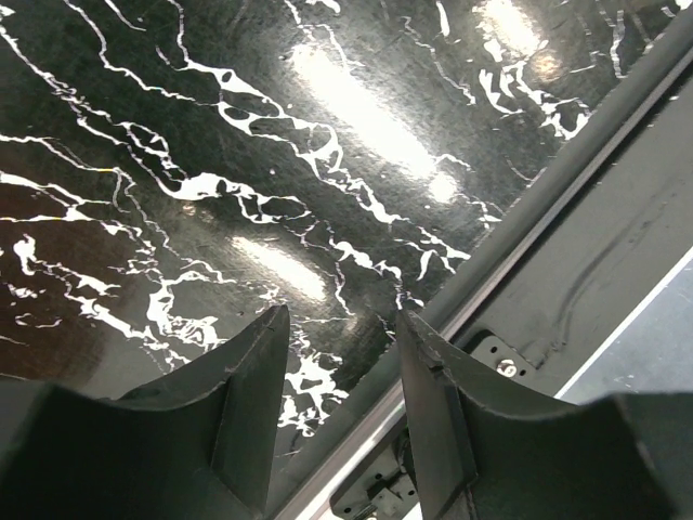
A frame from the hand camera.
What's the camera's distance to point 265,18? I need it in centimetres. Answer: It's roughly 22.9 centimetres from the lens.
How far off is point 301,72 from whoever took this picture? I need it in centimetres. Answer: About 24.2 centimetres.
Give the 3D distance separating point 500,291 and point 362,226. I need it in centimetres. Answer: ~12.7 centimetres
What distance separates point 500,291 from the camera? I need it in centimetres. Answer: Maybe 32.7 centimetres.
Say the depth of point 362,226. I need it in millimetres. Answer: Somewhere near 282 millimetres.
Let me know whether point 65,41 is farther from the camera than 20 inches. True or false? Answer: False
